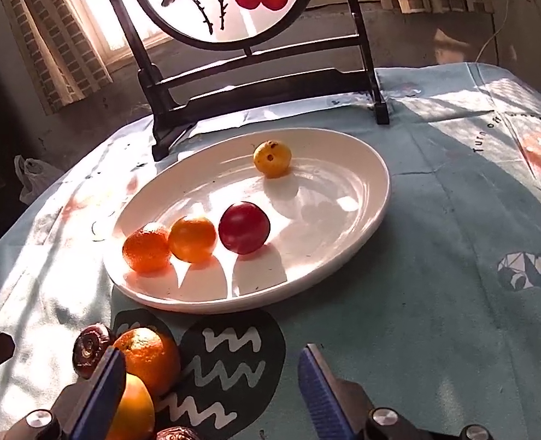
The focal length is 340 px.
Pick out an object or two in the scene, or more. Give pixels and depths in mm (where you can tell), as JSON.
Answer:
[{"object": "smaller orange fruit", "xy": [193, 238], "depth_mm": 248}, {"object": "yellow-orange fruit", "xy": [131, 413], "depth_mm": 135}, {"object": "yellow fruit", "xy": [272, 159], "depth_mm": 337}, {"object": "dark red plum", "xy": [243, 227], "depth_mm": 244}, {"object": "white oval plate", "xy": [361, 205]}]

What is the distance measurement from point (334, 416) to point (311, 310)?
13.1 centimetres

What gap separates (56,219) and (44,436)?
1.476 feet

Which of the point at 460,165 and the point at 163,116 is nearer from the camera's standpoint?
the point at 460,165

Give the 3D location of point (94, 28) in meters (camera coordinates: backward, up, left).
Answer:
(-0.993, 0.756, 0.613)

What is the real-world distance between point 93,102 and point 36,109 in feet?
1.18

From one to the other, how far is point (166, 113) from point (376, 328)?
490 millimetres

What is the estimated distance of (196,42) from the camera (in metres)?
0.48

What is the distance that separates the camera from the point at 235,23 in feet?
1.44

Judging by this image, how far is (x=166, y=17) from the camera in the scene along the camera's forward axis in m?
0.46

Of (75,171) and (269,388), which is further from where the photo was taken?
(75,171)

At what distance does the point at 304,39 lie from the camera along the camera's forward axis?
97.3cm

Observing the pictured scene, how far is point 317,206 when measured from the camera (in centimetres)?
29.1

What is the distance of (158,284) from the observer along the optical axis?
253 mm

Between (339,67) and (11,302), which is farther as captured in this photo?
(339,67)

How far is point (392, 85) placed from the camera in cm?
52.9

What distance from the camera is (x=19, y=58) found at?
1.09 metres

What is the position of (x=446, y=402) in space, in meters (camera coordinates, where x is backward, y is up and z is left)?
(-0.138, -0.088, -0.096)
